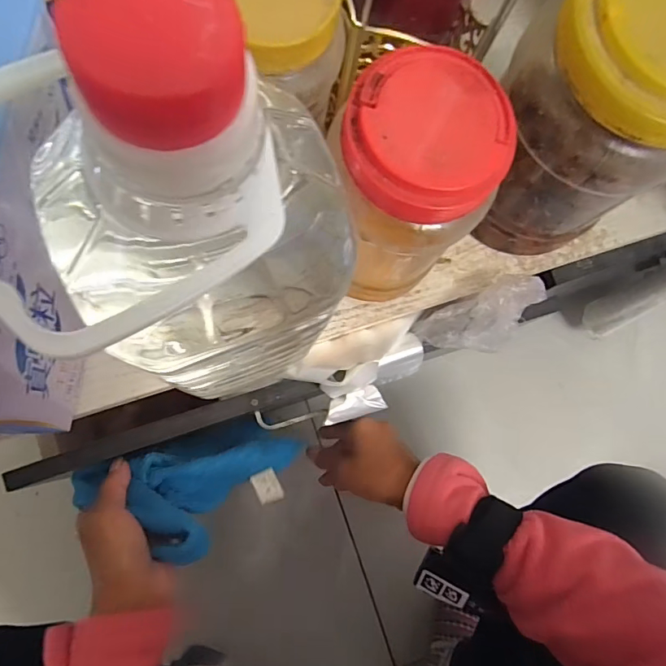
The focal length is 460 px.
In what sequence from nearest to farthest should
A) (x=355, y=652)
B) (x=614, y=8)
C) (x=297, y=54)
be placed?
(x=297, y=54) < (x=614, y=8) < (x=355, y=652)

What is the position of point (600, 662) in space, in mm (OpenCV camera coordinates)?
(155, 192, 251)

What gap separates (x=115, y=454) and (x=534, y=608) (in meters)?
0.318

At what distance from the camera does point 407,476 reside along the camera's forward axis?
1.130ft

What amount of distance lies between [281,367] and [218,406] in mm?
60

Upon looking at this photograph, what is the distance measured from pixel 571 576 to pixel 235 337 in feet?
0.918

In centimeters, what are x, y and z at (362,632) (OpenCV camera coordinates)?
(3.9, 39.8, 56.7)

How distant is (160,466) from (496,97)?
0.338 metres

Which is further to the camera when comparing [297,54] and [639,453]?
[639,453]

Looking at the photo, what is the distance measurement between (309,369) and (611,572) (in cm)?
24.2

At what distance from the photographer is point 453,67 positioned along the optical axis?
0.247 meters

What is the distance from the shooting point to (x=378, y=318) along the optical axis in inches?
15.18

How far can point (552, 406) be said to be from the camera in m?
0.659

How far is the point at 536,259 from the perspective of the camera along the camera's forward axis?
1.353 ft

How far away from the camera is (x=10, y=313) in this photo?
0.122m

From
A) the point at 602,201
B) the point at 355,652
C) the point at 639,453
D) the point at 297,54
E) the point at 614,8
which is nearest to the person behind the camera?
the point at 297,54

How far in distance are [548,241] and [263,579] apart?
521 mm

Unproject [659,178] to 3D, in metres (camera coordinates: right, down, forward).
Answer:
(0.204, -0.094, 0.303)

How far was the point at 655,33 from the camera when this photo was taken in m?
0.250

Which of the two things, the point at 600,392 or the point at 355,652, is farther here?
the point at 600,392

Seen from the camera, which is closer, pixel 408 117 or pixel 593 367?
pixel 408 117

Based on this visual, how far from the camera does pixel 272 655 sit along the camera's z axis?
55.5 cm

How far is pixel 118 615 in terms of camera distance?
0.920ft
